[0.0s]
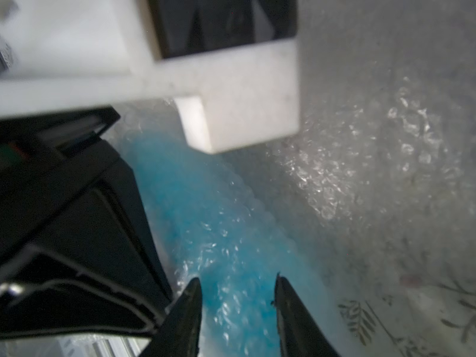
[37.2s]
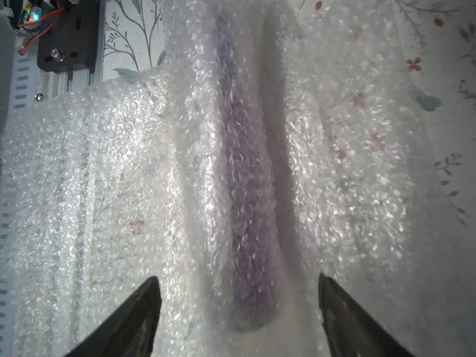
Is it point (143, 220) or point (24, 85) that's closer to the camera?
point (143, 220)
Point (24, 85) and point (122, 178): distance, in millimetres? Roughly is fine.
179
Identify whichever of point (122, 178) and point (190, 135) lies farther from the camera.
point (122, 178)
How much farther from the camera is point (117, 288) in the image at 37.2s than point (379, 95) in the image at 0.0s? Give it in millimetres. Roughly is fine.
83
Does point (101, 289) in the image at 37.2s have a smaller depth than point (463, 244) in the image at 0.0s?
No
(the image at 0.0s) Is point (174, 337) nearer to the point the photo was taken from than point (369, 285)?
Yes
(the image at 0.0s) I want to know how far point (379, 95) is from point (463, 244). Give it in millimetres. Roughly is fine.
87
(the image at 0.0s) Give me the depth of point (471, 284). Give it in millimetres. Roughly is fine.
102
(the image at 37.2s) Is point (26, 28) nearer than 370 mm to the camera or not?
Yes
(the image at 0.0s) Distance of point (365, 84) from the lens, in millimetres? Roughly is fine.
121
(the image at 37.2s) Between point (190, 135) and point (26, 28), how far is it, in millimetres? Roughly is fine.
269
